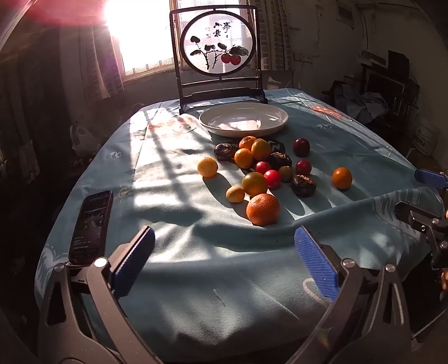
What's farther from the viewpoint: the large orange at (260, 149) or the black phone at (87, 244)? the large orange
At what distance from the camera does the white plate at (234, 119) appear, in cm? 51.3 cm
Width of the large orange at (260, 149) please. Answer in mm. 38 mm
